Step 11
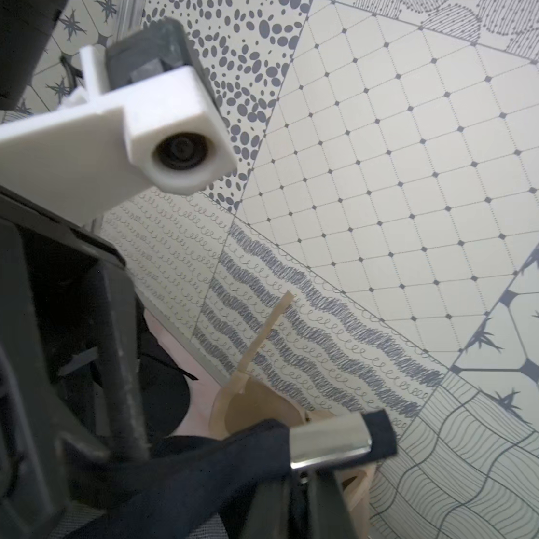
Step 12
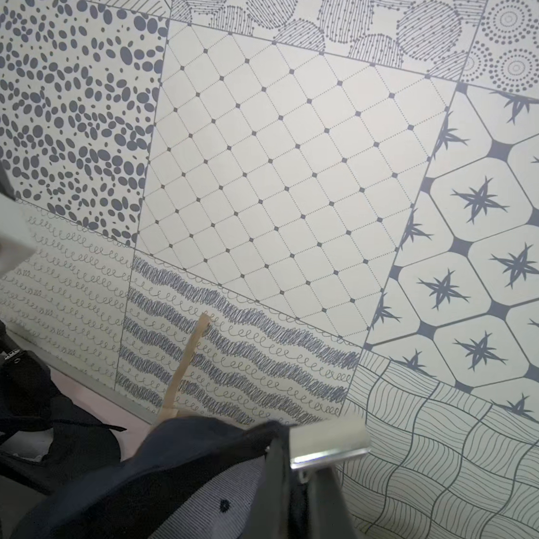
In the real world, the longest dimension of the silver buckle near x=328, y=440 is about 0.02 m.
